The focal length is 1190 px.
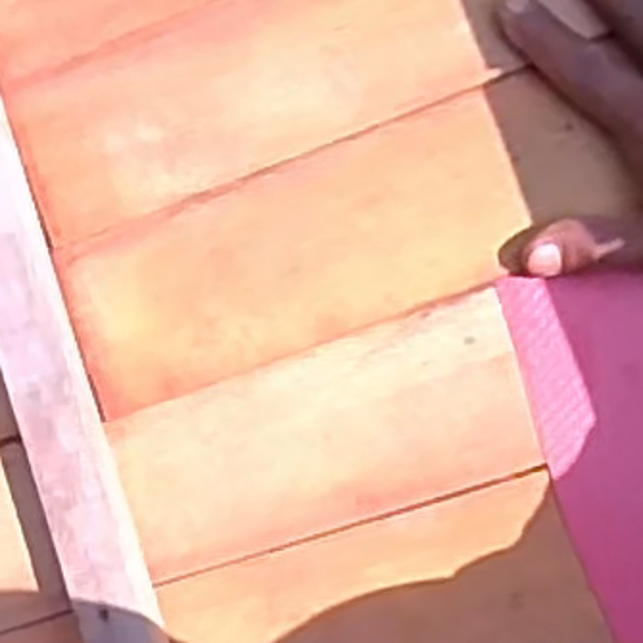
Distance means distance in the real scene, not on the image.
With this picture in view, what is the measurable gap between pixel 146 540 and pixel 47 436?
0.210 ft

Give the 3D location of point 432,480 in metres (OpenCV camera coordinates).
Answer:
(0.049, 0.070, 0.523)

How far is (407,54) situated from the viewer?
0.55 metres

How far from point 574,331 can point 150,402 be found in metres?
0.19

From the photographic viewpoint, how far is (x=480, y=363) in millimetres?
529

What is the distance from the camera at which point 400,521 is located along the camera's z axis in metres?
0.52

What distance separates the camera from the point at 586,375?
0.53 metres

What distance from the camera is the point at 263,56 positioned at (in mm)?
555

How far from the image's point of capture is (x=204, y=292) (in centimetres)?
53.6

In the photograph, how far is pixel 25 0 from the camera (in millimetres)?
567

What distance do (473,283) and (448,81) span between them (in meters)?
0.09

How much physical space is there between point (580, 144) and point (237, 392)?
0.18 m

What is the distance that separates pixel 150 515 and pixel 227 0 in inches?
9.23

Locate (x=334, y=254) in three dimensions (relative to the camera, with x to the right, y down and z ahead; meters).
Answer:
(0.005, -0.029, 0.539)

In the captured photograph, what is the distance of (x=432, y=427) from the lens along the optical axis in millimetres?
528

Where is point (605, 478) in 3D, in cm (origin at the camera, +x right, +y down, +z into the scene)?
(12.4, 7.0, 52.9)

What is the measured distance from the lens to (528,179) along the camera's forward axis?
0.54m

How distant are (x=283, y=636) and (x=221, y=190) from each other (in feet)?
0.66
